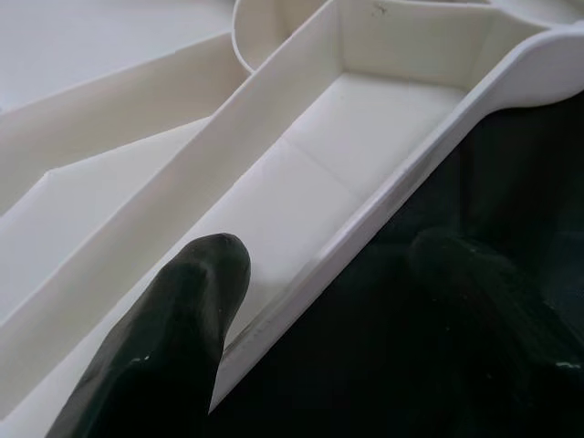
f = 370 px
What's the camera's distance to the spot at <218, 213> in inches? Answer: About 5.8 inches
Say how far the spot at <147, 266> is from the spot at <513, 182>. Report lengths in inches. Answer: About 5.1 inches
Checking: how far is the spot at <418, 159> from my camera right now in inches? Answer: About 4.2 inches
How far apart are the spot at <418, 159> and the spot at <293, 92> in real space, point to point in inches? Answer: About 2.7 inches
Estimate the camera's range to the spot at <293, 92>. Report lengths in inches. Answer: About 6.0 inches
